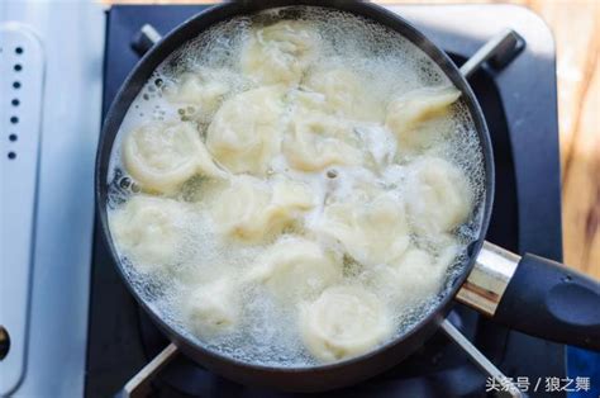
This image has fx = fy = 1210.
Guess the length of the dumpling at pixel (166, 156). Tell me briefly. The real-world length of the dumpling at pixel (166, 156) comes to approximately 5.0cm.
Camera distance of the dumpling at pixel (166, 156)? Tell me briefly. The depth of the dumpling at pixel (166, 156) is 58.7cm.
